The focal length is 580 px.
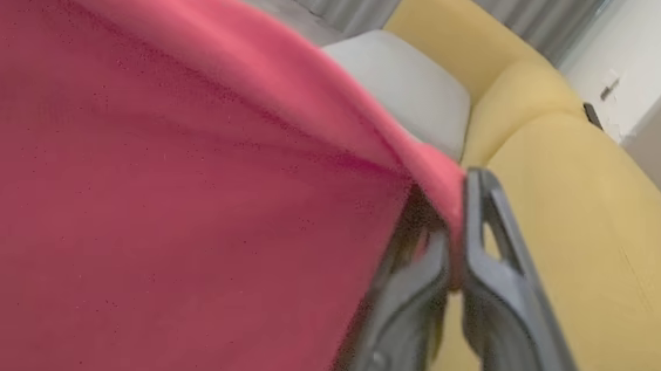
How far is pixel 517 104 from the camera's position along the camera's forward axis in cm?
163.5

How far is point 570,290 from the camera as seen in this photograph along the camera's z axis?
594mm

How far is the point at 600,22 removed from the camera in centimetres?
289.5

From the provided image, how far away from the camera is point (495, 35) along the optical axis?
2590 millimetres

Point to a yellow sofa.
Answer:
(638, 282)

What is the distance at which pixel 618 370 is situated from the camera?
0.460 metres

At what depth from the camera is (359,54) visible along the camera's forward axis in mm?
1909

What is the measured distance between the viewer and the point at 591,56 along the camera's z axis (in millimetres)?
2599

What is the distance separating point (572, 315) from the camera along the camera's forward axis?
0.556 meters
